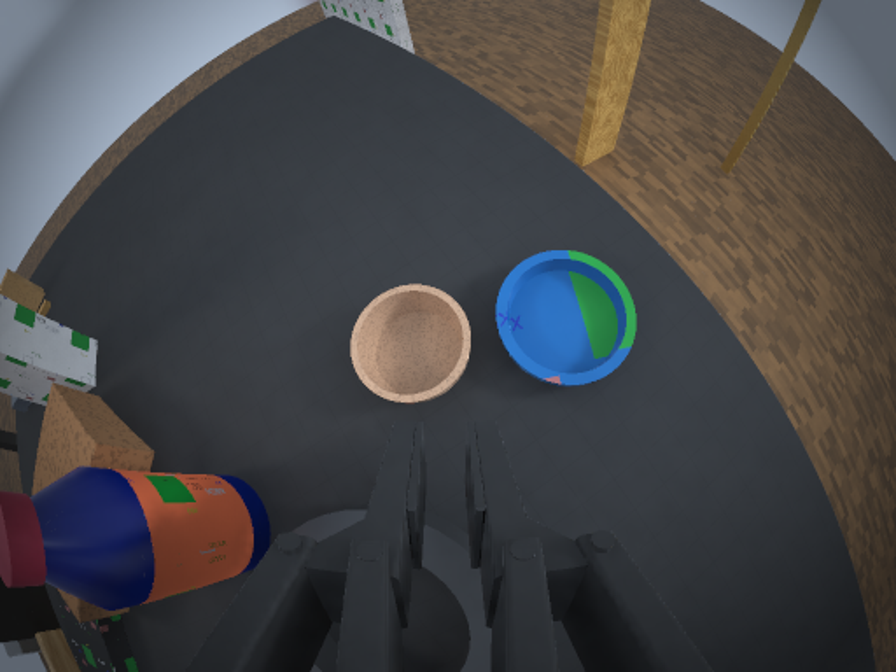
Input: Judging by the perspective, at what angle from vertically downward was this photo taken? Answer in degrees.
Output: 20
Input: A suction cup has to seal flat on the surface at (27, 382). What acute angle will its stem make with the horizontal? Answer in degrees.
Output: 0
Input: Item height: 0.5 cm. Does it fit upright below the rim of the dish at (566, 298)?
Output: Yes.
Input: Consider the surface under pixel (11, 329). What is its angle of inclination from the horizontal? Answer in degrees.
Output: 90
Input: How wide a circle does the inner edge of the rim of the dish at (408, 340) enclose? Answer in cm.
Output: 4.6
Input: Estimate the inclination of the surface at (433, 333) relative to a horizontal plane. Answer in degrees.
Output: 0
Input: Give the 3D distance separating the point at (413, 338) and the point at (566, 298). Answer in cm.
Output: 7.4
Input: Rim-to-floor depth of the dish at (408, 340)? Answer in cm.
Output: 1.7
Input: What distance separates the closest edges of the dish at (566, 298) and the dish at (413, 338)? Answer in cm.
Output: 1.2
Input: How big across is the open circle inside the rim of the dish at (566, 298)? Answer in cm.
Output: 5.5
